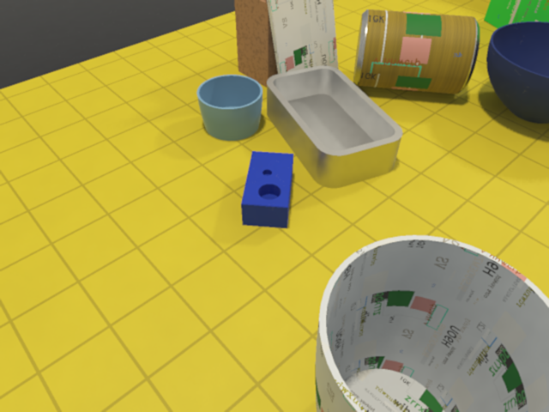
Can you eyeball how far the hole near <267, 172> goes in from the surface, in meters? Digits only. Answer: 0.005
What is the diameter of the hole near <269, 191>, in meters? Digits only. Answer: 0.017
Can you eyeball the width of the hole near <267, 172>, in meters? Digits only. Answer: 0.007
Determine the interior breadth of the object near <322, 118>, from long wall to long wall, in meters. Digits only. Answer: 0.064
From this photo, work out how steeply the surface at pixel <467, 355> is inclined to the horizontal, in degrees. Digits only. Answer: 85
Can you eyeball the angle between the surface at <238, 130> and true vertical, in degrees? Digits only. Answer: 8
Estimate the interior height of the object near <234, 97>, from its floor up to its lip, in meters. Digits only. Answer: 0.032
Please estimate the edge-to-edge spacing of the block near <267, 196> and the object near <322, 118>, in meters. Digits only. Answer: 0.013
